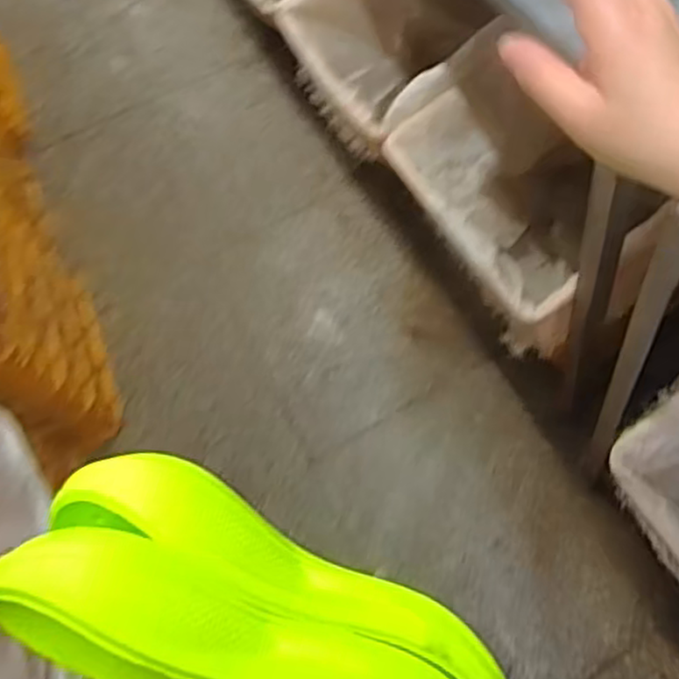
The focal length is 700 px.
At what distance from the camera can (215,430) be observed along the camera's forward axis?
5.382 feet

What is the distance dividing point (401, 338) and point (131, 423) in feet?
2.04

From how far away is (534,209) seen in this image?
1.38 m

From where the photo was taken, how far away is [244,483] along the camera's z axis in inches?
61.73

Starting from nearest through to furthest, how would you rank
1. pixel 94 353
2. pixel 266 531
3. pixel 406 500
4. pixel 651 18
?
pixel 651 18, pixel 266 531, pixel 406 500, pixel 94 353

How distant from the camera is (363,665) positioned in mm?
383

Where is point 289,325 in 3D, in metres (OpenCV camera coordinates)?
(-0.106, -0.040, 1.703)

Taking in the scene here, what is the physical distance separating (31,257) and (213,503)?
1.35 meters

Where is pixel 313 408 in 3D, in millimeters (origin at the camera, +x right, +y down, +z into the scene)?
(-46, 145, 1614)

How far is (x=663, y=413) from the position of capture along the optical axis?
905mm

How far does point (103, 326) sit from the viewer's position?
1839 mm

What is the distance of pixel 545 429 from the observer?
1.44m

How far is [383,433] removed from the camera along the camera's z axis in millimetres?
1569

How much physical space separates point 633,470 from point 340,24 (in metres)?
1.06

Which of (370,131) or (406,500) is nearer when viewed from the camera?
(370,131)

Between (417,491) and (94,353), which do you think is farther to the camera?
(94,353)

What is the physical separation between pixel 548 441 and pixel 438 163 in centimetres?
61.7

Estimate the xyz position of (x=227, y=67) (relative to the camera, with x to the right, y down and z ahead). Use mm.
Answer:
(-343, -860, 2213)

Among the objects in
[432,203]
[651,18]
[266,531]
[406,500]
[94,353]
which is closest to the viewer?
[651,18]

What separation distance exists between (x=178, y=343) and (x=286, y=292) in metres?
0.28

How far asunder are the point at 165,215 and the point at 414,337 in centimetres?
77.6

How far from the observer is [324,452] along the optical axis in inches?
61.88

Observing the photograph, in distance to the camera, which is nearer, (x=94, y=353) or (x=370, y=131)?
(x=370, y=131)
